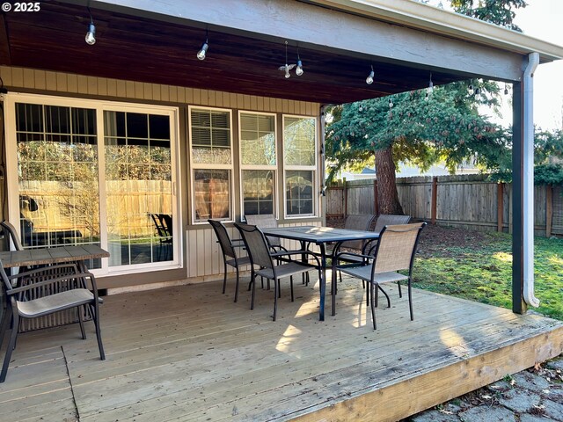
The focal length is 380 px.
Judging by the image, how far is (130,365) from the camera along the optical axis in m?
2.45

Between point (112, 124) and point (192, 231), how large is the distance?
1517 mm

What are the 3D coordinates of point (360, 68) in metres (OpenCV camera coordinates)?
(0.79, -1.44, 3.88)

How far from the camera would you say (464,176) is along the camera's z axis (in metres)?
9.83

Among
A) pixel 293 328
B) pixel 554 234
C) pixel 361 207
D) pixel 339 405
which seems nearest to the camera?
pixel 339 405

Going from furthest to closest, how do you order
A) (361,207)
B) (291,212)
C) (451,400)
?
(361,207), (291,212), (451,400)

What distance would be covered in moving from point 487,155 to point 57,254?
8348mm

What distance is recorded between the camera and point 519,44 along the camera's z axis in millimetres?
3193

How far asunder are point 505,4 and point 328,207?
273 inches

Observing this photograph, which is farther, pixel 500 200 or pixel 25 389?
pixel 500 200

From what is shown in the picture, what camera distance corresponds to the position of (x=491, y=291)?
4.58m

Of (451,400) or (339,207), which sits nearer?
(451,400)

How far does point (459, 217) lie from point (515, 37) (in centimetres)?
750

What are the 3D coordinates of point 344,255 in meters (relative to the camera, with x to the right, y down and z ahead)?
(0.70, 0.50, 4.29)

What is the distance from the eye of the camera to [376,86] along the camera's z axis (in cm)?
466

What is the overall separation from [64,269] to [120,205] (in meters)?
1.22

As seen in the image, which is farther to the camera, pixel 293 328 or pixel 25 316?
pixel 293 328

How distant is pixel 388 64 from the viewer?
3.71 metres

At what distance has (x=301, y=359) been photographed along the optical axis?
2.50m

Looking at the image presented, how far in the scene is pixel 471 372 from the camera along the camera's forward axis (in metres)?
2.55

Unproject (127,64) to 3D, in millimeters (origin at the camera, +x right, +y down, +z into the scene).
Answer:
(-1491, -1414, 3715)

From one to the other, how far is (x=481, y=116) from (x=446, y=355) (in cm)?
694

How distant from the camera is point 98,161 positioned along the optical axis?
418cm
